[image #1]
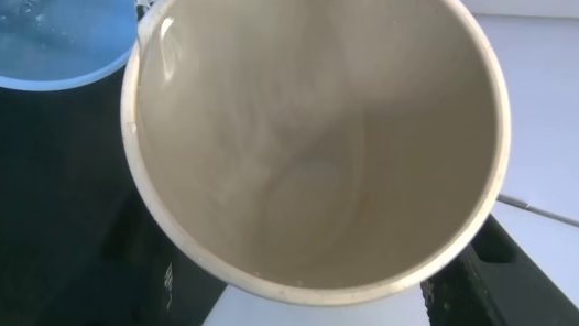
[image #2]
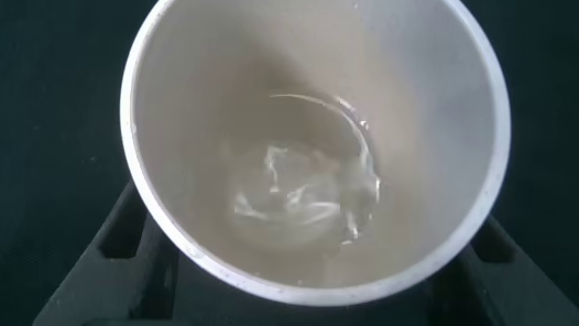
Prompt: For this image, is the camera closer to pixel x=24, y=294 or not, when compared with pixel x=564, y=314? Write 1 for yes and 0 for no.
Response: 0

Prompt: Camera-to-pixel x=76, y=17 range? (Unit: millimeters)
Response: 196

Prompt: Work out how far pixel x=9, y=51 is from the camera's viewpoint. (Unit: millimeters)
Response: 189

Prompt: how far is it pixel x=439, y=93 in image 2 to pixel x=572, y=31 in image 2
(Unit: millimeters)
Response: 184

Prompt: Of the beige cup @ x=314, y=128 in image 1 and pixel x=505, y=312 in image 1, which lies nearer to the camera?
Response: pixel x=505, y=312 in image 1

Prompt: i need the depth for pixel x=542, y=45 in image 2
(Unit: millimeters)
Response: 213

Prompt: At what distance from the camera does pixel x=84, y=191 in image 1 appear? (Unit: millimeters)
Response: 216

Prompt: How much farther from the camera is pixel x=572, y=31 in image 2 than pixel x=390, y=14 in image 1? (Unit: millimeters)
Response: 119

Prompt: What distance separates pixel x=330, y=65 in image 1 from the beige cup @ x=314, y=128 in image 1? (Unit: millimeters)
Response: 22

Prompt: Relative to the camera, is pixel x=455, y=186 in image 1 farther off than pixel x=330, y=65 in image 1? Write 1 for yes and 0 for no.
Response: 0

